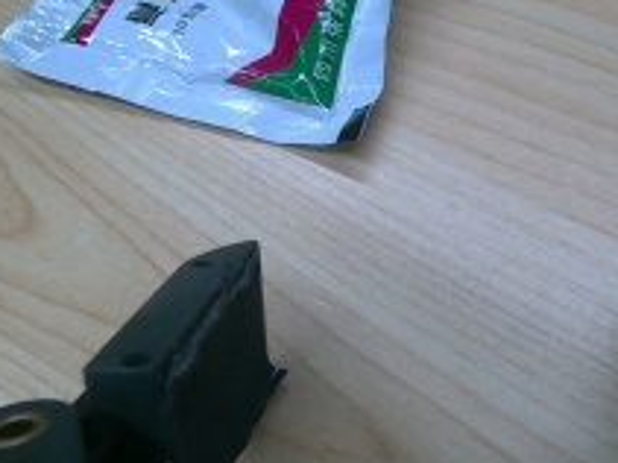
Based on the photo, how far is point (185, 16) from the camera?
145mm

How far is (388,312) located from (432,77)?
0.055m

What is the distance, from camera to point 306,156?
0.128 meters

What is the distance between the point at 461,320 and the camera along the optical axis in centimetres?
10.6

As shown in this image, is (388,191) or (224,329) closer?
(224,329)

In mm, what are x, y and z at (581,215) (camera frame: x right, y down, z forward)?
(51, -3, 112)

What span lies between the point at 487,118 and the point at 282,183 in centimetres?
4.3

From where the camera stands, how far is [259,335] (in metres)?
0.086

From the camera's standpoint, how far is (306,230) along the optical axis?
0.119 m

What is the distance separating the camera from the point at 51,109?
0.144 meters

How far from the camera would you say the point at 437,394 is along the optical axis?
0.100m

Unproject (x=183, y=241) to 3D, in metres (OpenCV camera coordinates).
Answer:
(-0.022, 0.002, 0.122)

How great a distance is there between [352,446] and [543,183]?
6.0 centimetres

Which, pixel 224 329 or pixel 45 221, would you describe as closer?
pixel 224 329

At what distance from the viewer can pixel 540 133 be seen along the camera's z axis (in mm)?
123

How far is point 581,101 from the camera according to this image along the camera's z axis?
0.126m

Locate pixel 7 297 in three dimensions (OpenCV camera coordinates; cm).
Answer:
(-5.2, 1.2, 12.2)

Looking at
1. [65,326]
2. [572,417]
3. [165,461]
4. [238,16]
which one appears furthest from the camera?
[238,16]

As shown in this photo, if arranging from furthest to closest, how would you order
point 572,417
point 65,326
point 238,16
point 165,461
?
point 238,16
point 65,326
point 572,417
point 165,461

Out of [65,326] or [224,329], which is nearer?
[224,329]

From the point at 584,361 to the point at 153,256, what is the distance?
7.8cm

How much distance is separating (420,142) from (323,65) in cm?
2.5
